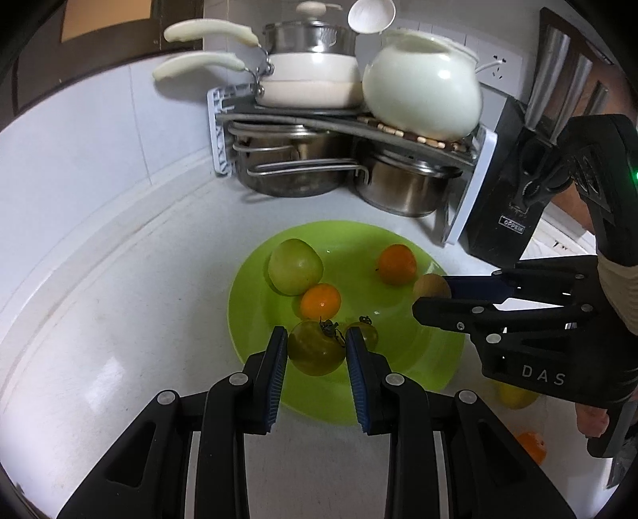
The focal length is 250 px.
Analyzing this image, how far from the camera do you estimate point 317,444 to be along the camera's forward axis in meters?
0.14

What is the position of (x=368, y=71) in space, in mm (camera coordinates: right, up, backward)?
(60, 231, -211)

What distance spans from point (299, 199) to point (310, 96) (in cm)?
15.8

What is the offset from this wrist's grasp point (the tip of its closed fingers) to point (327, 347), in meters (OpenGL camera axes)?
(0.005, -0.001, 0.020)

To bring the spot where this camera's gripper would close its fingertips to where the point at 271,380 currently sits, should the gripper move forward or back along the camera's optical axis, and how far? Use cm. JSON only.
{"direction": "back", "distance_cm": 5.2}

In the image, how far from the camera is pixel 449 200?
35.2cm

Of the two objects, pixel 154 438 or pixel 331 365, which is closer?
pixel 154 438

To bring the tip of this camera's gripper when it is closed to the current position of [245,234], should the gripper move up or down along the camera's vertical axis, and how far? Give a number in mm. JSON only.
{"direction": "up", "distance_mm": 80}

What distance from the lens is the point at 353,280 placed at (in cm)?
24.9

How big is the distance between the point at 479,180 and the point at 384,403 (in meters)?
0.26

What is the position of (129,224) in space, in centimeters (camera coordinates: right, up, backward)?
(-27.3, 6.6, -27.8)

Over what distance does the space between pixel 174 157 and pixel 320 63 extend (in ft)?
0.87

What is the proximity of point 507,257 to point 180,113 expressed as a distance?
1.753 ft

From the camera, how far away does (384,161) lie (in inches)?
11.75

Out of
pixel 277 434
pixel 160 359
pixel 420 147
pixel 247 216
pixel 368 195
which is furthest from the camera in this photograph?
pixel 368 195

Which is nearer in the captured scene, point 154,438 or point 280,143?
point 154,438

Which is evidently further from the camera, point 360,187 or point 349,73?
point 360,187

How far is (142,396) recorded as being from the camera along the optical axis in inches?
5.85

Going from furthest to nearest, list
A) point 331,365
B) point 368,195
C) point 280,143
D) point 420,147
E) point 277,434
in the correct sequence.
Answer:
point 368,195 → point 280,143 → point 420,147 → point 277,434 → point 331,365

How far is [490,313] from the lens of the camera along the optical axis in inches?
3.71

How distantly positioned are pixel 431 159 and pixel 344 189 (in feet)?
0.52

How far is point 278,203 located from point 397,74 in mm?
242

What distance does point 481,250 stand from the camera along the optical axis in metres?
0.28

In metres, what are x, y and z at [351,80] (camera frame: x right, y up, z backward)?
(0.047, 0.259, -0.260)

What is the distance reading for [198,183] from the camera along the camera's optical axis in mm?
373

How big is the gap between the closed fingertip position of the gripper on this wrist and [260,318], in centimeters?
8.5

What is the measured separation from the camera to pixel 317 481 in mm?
123
